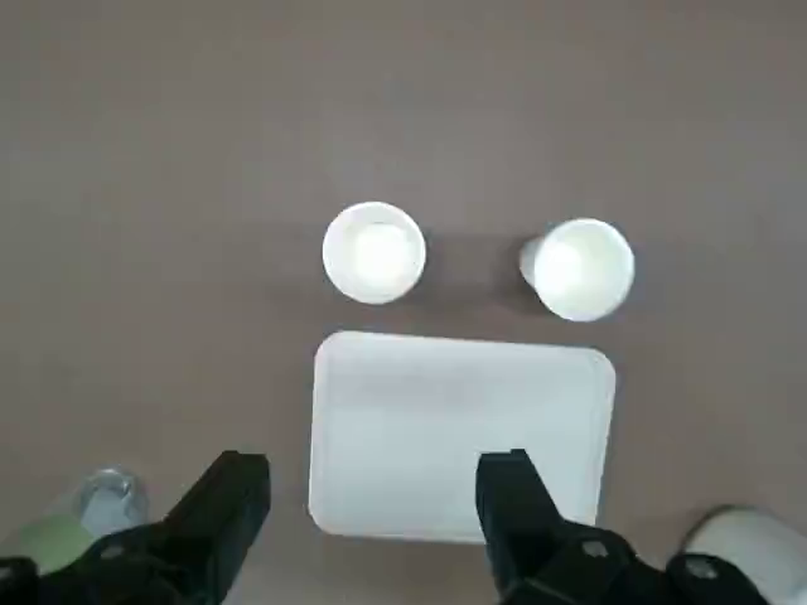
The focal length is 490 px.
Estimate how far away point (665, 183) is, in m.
0.48
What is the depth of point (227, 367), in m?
0.50
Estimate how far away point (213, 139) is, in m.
0.47
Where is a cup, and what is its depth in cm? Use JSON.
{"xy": [578, 267], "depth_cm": 42.7}
